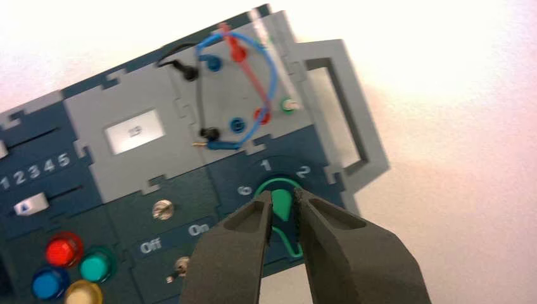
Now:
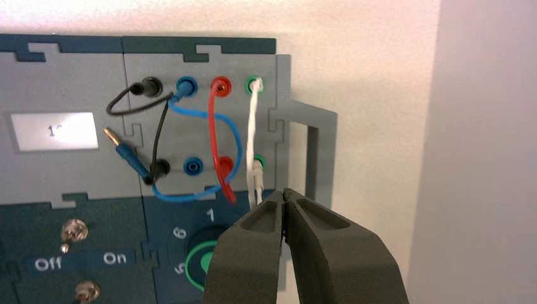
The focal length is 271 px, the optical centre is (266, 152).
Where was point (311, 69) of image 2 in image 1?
[504, 136]
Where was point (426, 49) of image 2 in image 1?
out of view
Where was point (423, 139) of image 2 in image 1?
out of view
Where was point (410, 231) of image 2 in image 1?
out of view
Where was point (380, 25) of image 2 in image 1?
out of view
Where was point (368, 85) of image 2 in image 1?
out of view
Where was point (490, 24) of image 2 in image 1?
out of view
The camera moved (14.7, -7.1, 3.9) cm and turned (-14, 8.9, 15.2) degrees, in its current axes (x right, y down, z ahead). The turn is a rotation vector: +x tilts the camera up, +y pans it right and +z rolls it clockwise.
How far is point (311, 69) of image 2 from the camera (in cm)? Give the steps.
Same point in image 1: (504, 136)
Lens distortion: small
Without the rotation = (504, 136) rotated by (14, -8.9, -15.2) degrees = (431, 18)
Shift in x = 431 − 311 = 120 px
Pixels from centre = 431 − 266 = 165 px
Depth = (focal length × move right − pixels from centre × move ahead) / shift = (271 × 14.7 − 165 × 3.9) / 120 = (3983.7 − 643.5) / 120 = 3340.2 / 120 = 27.8 cm
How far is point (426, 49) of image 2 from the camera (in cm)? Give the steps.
Same point in image 1: out of view, so can't triangulate
Depth by eye ≈ 28.3 cm
